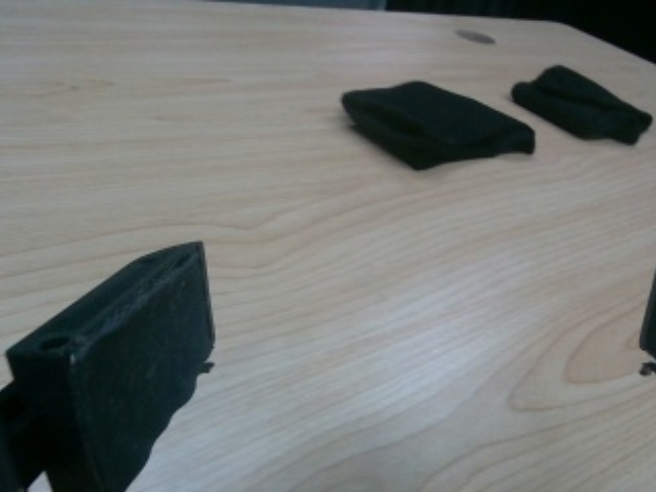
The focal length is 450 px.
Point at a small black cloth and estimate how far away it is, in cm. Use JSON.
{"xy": [562, 97], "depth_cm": 35.9}
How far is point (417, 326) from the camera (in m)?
0.171
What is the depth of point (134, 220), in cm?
18.7
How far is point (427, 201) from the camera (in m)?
0.238
